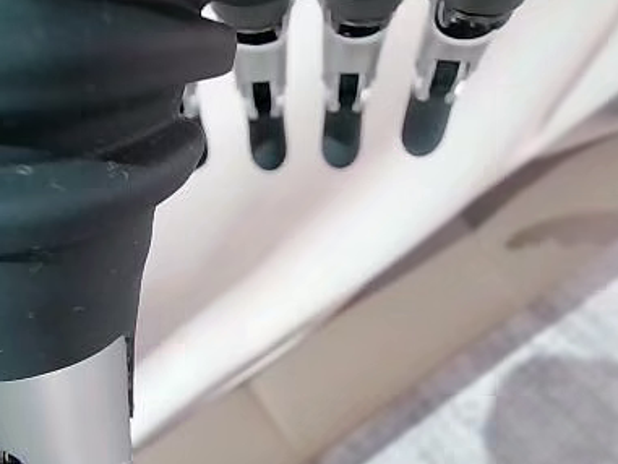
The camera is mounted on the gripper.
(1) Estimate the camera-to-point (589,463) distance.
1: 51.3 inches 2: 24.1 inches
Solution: 2: 24.1 inches
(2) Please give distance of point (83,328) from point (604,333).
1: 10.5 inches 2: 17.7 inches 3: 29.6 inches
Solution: 3: 29.6 inches
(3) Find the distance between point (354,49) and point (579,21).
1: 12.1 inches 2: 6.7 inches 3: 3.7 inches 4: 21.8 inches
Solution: 1: 12.1 inches
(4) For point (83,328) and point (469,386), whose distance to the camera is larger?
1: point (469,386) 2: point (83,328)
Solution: 1: point (469,386)
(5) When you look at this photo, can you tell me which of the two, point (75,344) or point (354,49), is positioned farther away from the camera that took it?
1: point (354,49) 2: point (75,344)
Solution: 1: point (354,49)
